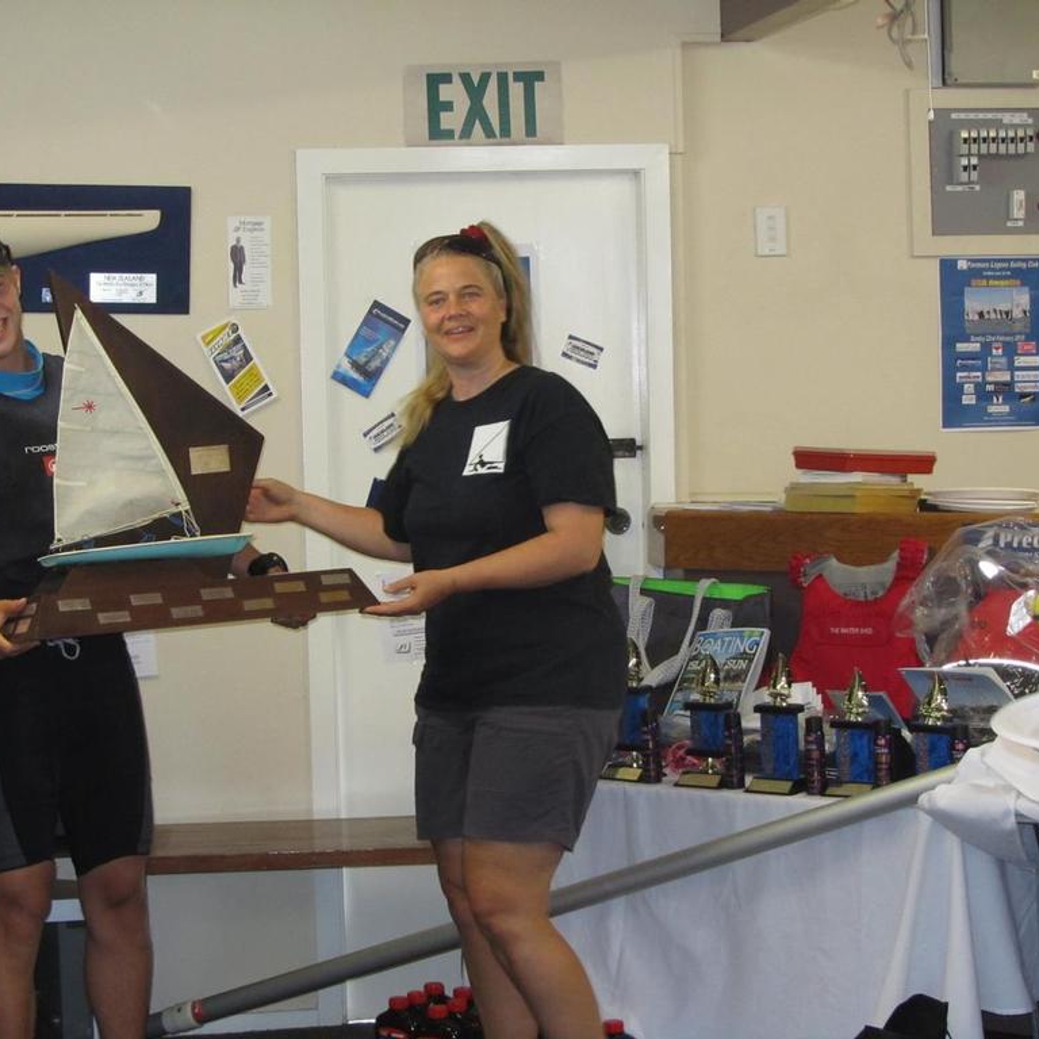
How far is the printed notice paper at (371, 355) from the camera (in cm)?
370.1
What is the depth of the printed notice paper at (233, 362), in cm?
361.7
